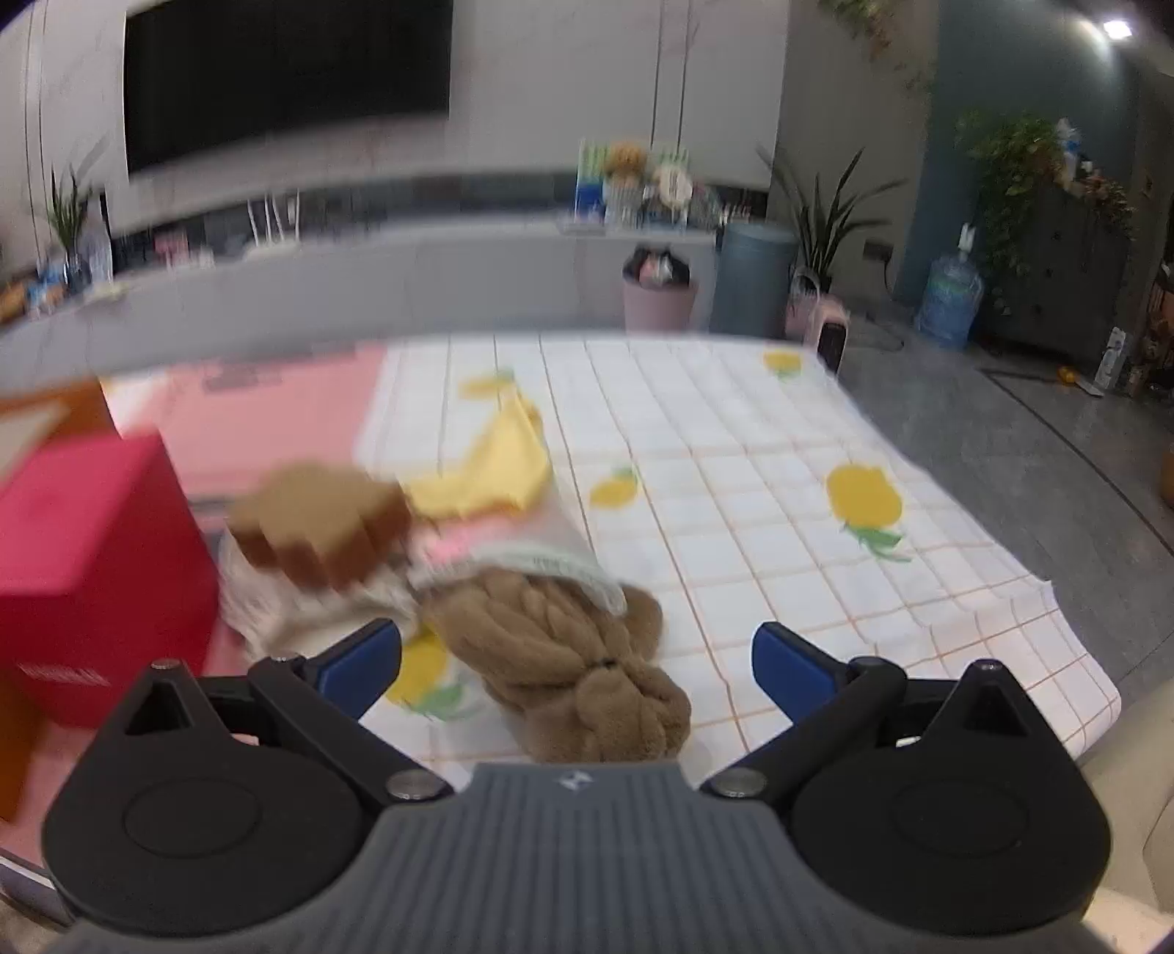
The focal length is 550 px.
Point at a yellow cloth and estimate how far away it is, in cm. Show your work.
Pixel: (507, 465)
Edges: (442, 518), (539, 429)
Apparent span = √((539 − 442)² + (518 − 429)²) = 132 px
Physical span ≈ 7.5 cm
Distance = focal length × physical span ÷ apparent span = 550 × 7.5 ÷ 132 = 31.2 cm
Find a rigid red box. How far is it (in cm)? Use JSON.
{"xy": [132, 571], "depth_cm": 18.4}
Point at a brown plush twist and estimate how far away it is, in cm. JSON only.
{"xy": [560, 660], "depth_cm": 20.8}
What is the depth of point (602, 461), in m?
0.419
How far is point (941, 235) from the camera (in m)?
1.908
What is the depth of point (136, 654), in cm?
17.8
